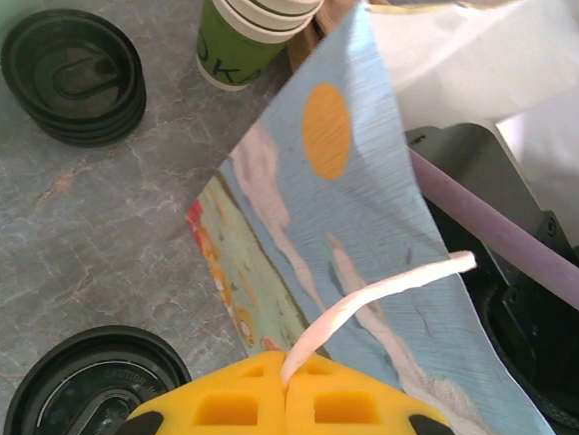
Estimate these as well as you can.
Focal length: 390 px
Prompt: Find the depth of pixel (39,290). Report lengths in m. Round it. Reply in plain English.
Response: The depth of pixel (39,290) is 0.28 meters.

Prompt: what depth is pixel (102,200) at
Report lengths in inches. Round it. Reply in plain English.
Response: From the lens, pixel (102,200) is about 12 inches away.

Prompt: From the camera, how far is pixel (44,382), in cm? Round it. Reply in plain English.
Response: The camera sees pixel (44,382) at a depth of 18 centimeters.

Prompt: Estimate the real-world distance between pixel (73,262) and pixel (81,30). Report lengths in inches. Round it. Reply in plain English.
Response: A string stretched from pixel (73,262) to pixel (81,30) would measure 7 inches.

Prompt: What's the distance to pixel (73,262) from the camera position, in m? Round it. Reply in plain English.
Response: The depth of pixel (73,262) is 0.30 meters.

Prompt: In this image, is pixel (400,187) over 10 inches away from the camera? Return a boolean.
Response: false

